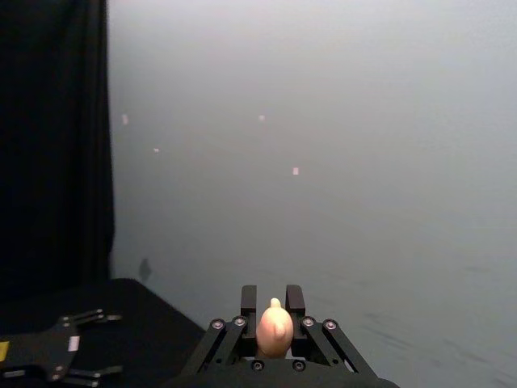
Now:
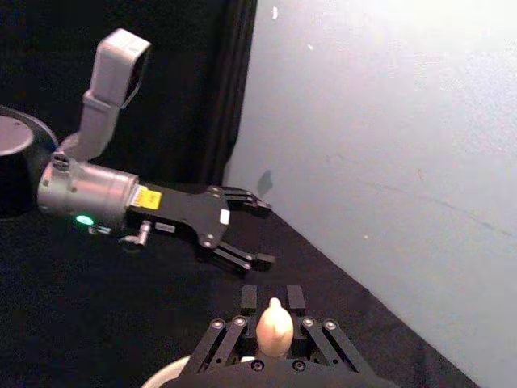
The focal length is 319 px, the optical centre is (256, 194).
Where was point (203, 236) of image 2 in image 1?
[51, 371]
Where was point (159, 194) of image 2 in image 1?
[6, 343]
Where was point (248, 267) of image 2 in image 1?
[95, 384]
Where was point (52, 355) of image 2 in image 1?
out of view
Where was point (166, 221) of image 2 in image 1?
[14, 369]
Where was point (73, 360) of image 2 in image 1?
out of view
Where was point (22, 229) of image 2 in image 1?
out of view
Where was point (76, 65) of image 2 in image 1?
out of view
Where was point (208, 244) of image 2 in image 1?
[56, 377]
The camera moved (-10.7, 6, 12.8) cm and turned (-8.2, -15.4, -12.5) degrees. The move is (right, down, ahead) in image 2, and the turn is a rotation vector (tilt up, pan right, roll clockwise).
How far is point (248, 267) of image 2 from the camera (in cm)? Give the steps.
Match in image 1: (95, 384)
Lens distortion: small
Without the rotation = (95, 384) rotated by (8.2, 15.4, 12.5) degrees = (171, 288)
Parallax in x = 171 - 248 = -77 px
Pixels from centre = 171 - 256 = -85 px
Depth = (focal length * move right - pixels from centre * move ahead) / parallax = (319 * (-10.7) - (-85) * 12.8) / (-77) = (-3413.3 - (-1088)) / (-77) = -2325.3 / (-77) = 30.2 cm
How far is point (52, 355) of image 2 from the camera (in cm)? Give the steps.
Match in image 1: out of view, so can't triangulate
Depth ≈ 28.9 cm
